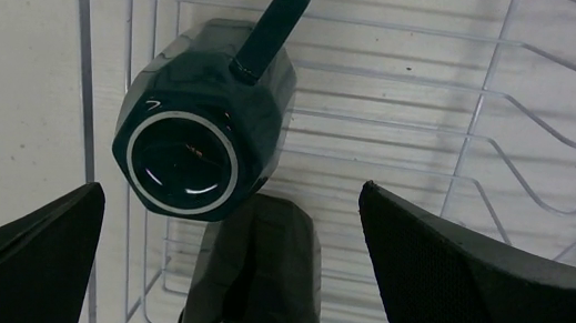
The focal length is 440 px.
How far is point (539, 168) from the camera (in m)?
0.29
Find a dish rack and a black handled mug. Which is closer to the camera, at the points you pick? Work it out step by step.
Dish rack: at (434, 43), depth: about 27.6 cm
Black handled mug: at (249, 321), depth: about 21.1 cm
Depths: 21.1 < 27.6
Closer: black handled mug
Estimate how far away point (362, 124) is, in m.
0.30
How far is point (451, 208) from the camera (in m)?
0.31
